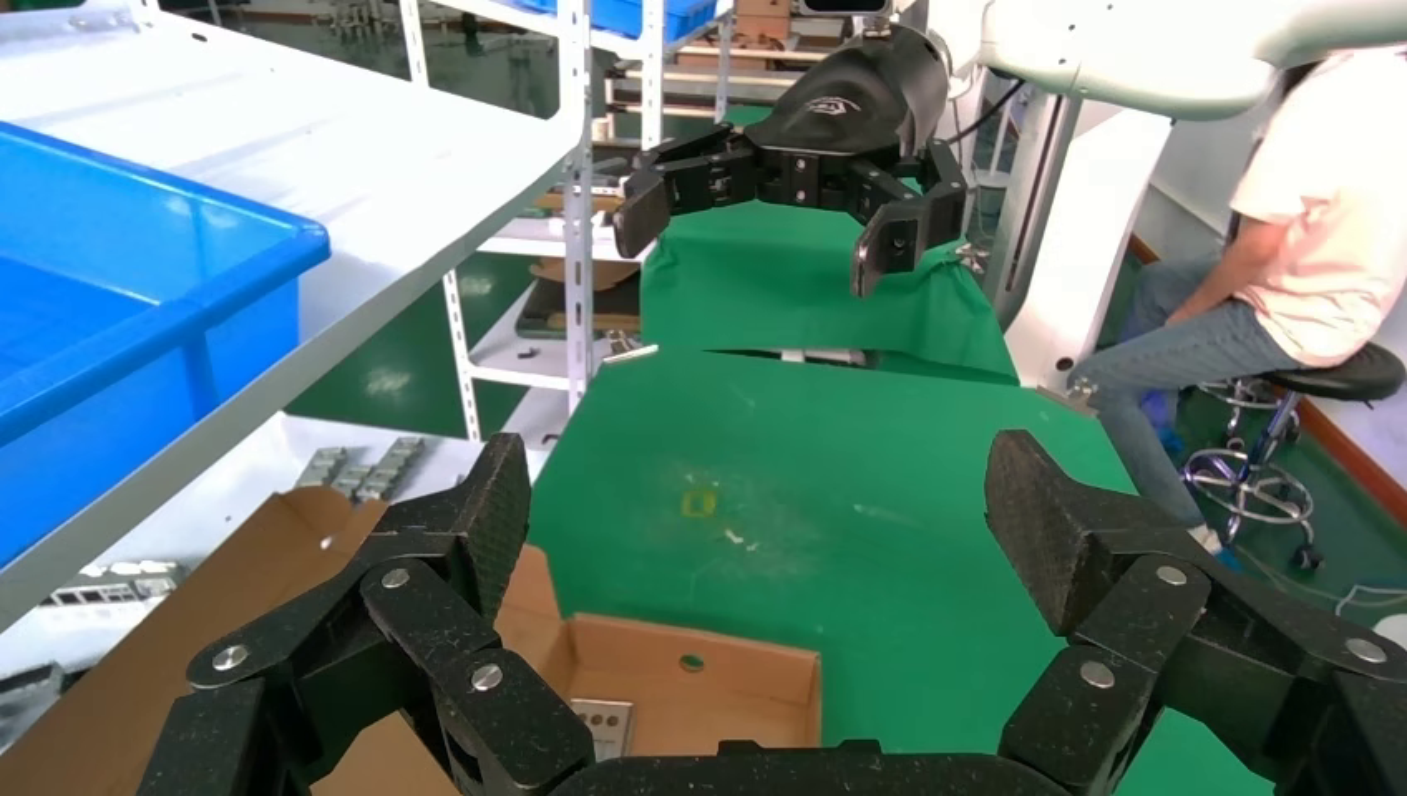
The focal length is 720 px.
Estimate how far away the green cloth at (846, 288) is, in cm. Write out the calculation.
Real size ≈ 62.5 cm
Edges: (644, 268), (987, 303)
Size in the image = sqrt((987 - 644)^2 + (303 - 268)^2) = 345 px
Depth = focal length * real size / size in the image = 720 * 62.5 / 345 = 130.4 cm
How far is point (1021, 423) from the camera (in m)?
0.81
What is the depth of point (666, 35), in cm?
126.4
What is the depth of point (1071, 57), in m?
0.50
